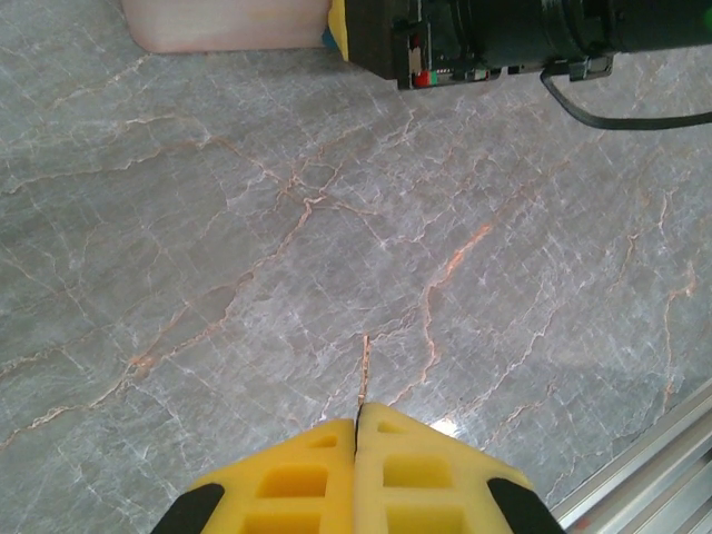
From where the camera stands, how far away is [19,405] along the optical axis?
18.8cm

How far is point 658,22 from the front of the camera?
0.136 metres

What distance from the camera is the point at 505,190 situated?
12.82 inches

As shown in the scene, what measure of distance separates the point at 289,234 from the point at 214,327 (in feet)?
0.219

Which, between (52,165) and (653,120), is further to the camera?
(653,120)

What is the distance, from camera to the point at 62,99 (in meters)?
0.217

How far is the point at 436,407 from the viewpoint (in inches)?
10.57

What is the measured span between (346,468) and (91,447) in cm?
17.9

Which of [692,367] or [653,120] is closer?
[692,367]

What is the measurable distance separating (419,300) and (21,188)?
8.64 inches

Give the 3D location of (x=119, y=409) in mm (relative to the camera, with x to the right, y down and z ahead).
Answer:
(-108, 66, 202)

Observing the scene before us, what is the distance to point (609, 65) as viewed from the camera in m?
0.178

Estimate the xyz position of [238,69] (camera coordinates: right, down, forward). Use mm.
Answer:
(-66, -118, 258)

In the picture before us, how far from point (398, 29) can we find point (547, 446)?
27.5 cm

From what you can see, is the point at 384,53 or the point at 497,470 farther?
the point at 384,53

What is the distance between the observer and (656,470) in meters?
0.334

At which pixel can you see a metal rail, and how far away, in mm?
(655, 456), 336 mm

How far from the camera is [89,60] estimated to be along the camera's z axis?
22.5cm
